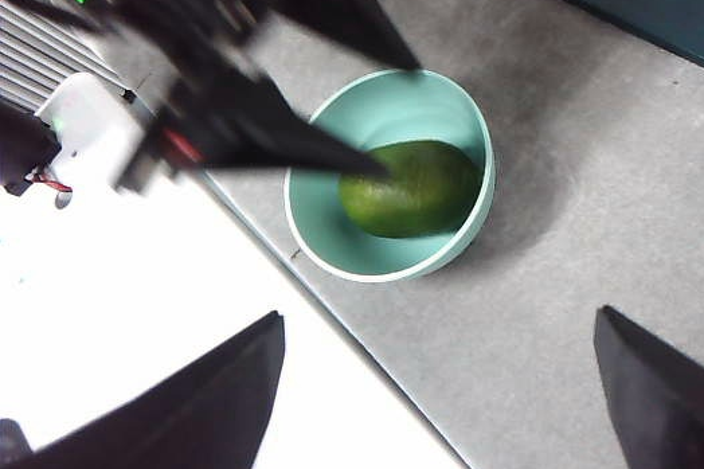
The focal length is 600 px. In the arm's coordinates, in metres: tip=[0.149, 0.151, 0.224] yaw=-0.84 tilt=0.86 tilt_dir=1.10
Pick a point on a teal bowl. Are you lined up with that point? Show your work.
Teal bowl: pixel (391, 106)
Going straight down, the gripper lands at: (601, 400)
Offset right in the picture ~ -0.100 m
Offset up in the picture ~ 0.163 m
Picture right, in the arm's axes = (cos(yaw), sin(yaw)) = (cos(-0.84), sin(-0.84)) = (0.667, -0.745)
Picture up, in the arm's axes = (-sin(yaw), cos(yaw)) = (0.745, 0.667)
Move = offset right * picture right + offset up * picture up = -0.100 * (0.667, -0.745) + 0.163 * (0.745, 0.667) = (0.055, 0.183) m
Target = tip + move = (0.149, 0.151) + (0.055, 0.183) = (0.204, 0.334) m
Length of the move = sqrt(0.055**2 + 0.183**2) = 0.191 m
Lined up (within 0.02 m)? 0.191 >= 0.02, so no
